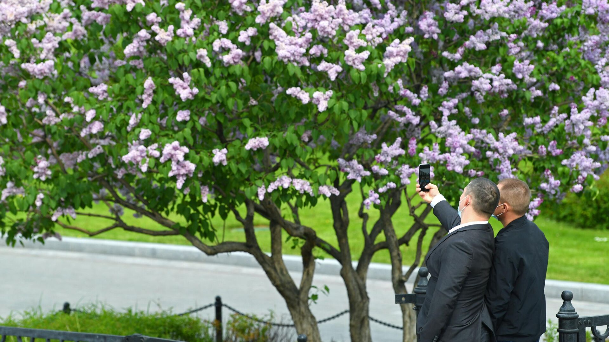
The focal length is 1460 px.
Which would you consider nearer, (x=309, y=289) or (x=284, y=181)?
(x=284, y=181)

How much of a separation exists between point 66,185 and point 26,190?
32cm

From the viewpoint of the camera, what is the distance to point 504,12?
1070cm

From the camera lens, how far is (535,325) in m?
7.62

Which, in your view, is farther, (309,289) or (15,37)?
(309,289)

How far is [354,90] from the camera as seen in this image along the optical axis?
1045cm

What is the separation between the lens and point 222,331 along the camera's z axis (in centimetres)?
1567

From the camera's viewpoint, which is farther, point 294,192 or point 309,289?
point 309,289

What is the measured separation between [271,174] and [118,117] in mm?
1222

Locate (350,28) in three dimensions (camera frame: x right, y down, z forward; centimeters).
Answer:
(33, -102, 1045)

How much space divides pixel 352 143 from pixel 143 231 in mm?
2316

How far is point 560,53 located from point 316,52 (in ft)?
7.01

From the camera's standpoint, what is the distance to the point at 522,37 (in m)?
11.3

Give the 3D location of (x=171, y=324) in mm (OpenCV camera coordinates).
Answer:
(-1362, 1576, 14914)

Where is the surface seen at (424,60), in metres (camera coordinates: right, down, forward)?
(0.97, -0.90, 11.78)

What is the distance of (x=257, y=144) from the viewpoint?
1020 centimetres

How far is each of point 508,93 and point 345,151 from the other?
1651mm

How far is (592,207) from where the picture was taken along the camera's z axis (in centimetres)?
3020

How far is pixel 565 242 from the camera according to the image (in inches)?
1094

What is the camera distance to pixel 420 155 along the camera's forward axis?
10766mm

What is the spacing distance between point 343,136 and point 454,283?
5.40 m
